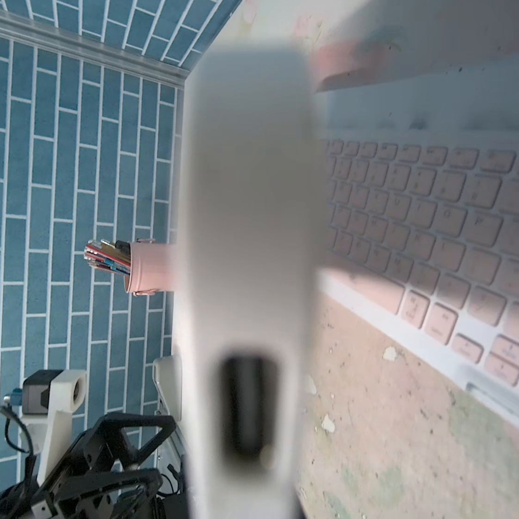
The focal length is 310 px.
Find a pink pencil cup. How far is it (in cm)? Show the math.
Location: (151, 278)
Edges: (149, 243), (149, 294)
Size in pixels = 294 − 243 = 51 px
Actual size ≈ 8.9 cm
Distance = focal length × actual size / size in pixels = 310 × 8.9 / 51 = 54.1 cm
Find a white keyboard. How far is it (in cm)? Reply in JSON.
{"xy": [504, 245], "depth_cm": 16.1}
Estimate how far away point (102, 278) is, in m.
0.696
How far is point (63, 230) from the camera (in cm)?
65.6
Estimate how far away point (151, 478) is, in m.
0.261
